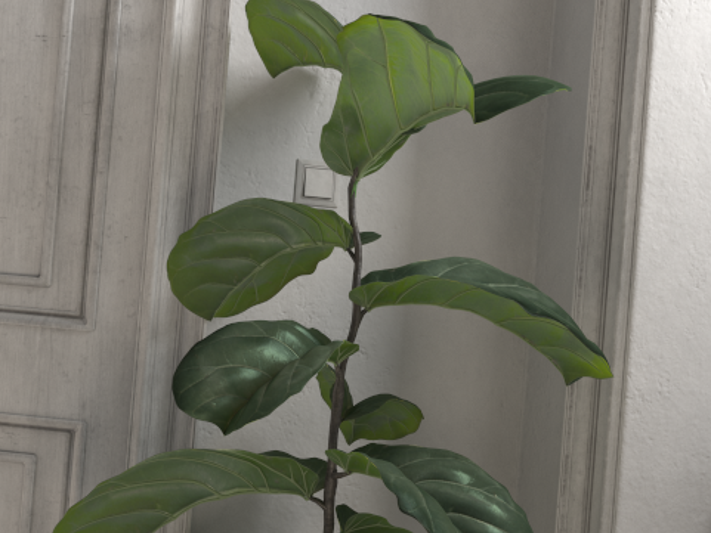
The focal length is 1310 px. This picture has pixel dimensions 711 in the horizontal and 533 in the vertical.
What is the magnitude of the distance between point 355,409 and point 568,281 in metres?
0.53

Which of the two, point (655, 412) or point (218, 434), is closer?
point (655, 412)

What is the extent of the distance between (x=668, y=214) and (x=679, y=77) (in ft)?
0.72

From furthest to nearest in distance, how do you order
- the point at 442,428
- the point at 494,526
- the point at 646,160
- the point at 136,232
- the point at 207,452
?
the point at 442,428 → the point at 136,232 → the point at 646,160 → the point at 207,452 → the point at 494,526

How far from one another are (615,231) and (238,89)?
2.24 feet

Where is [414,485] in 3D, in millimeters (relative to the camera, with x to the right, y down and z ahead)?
(79, 295, 1782)

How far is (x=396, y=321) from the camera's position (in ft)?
7.76

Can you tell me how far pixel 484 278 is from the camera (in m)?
1.99

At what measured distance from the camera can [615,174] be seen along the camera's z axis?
7.08 ft

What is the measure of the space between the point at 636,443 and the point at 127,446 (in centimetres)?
84

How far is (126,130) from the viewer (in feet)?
7.35

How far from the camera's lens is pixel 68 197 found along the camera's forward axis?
7.45 ft

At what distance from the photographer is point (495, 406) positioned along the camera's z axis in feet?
7.96

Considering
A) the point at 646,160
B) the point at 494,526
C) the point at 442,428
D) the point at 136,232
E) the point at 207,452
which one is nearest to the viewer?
the point at 494,526

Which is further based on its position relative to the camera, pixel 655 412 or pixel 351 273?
pixel 351 273

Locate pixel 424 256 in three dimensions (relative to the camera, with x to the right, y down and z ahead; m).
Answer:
(0.12, -0.02, 2.38)

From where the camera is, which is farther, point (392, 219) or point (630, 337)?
point (392, 219)

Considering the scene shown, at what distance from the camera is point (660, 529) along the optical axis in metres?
2.12

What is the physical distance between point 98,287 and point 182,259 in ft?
0.71

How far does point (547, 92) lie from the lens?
1610 millimetres

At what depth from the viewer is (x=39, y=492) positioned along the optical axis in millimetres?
2272

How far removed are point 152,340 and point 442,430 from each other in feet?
1.83

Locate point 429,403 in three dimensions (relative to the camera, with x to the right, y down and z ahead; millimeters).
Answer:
(132, 248, 2387)
